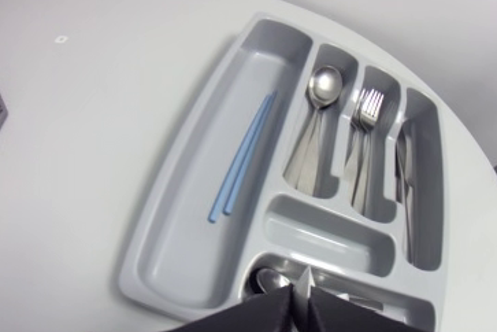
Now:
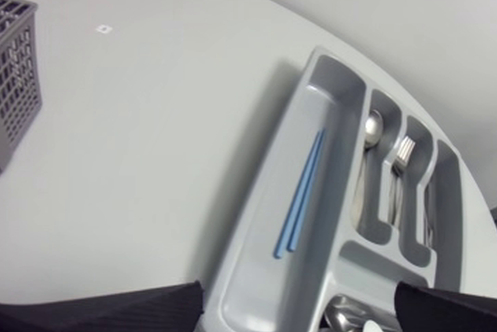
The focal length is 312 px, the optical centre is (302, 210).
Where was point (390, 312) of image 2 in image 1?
[339, 273]
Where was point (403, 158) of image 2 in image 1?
[371, 112]
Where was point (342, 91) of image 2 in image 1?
[294, 52]
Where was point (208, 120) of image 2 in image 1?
[149, 100]
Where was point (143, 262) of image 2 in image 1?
[80, 234]
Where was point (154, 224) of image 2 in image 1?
[91, 199]
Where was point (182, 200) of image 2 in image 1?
[118, 175]
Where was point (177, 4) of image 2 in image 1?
[129, 4]
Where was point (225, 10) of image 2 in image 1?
[176, 0]
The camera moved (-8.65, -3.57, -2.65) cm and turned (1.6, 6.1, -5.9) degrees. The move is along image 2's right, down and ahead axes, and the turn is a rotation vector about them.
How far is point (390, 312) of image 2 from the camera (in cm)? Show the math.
Match in image 1: (339, 273)
Lens distortion: too large to triangulate
Depth ≈ 27.9 cm
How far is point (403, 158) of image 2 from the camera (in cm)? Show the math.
Match in image 1: (371, 112)
Lens distortion: too large to triangulate
Depth ≈ 43.6 cm
